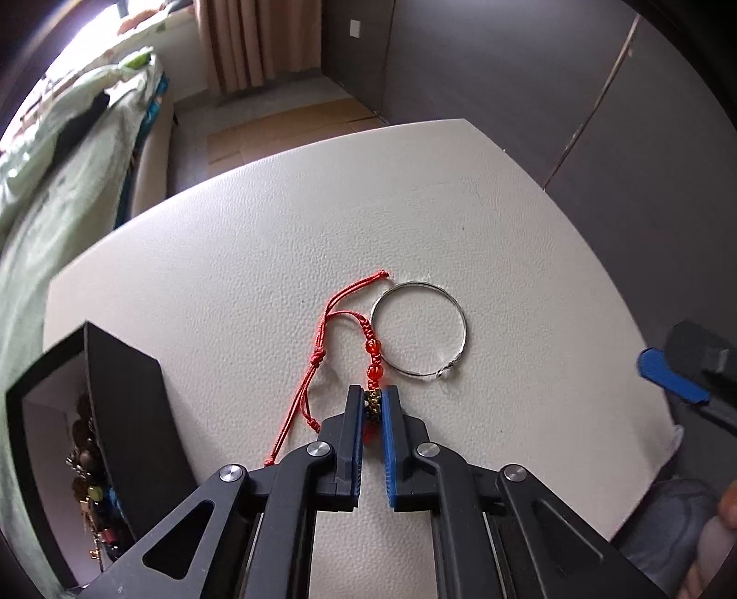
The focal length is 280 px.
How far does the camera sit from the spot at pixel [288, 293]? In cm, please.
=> 14.2
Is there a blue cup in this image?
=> Nope
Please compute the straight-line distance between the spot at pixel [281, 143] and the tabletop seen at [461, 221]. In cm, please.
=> 94.9
